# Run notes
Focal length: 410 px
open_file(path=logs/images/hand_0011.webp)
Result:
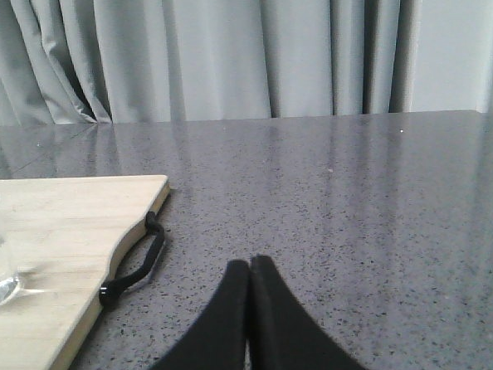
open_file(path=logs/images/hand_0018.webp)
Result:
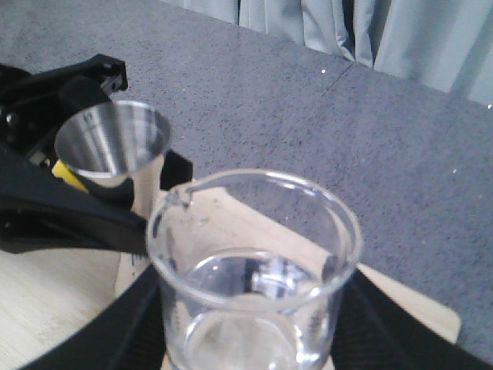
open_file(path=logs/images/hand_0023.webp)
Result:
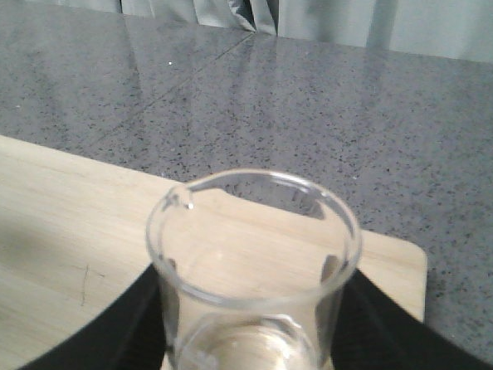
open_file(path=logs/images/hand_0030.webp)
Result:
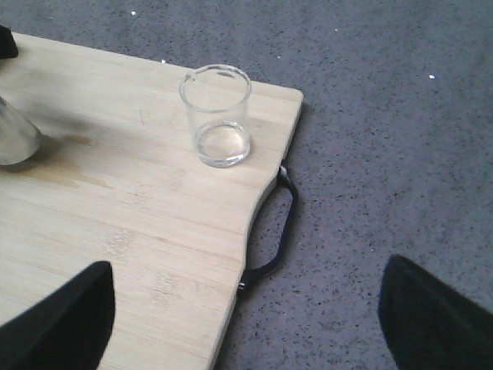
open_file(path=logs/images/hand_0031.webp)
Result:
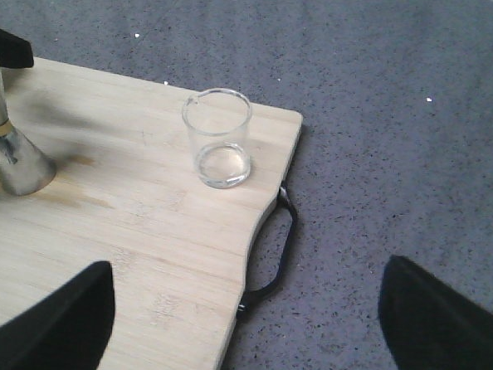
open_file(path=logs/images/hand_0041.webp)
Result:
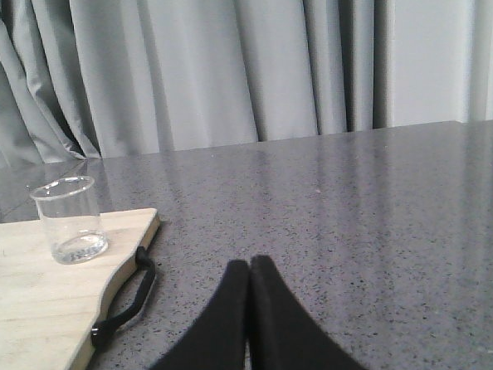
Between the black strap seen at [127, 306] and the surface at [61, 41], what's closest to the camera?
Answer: black strap seen at [127, 306]
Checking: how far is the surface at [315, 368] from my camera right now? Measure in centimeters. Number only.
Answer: 6.5
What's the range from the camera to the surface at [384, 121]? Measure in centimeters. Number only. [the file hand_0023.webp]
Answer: 31.2
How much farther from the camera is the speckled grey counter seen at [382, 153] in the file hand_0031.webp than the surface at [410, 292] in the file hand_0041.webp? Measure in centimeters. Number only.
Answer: 8.2
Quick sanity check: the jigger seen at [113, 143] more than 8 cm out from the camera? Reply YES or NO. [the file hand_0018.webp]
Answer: YES
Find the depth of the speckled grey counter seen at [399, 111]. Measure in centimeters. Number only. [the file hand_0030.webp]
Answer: 37.2
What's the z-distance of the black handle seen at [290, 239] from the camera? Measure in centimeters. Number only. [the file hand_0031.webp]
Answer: 29.0
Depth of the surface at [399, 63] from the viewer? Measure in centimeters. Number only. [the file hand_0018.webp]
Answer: 54.3
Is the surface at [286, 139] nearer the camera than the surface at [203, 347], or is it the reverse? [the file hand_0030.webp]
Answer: surface at [203, 347]
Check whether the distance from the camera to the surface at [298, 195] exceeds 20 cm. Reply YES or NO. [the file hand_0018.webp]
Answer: NO
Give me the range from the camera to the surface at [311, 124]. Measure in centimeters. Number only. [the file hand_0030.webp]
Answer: 36.3
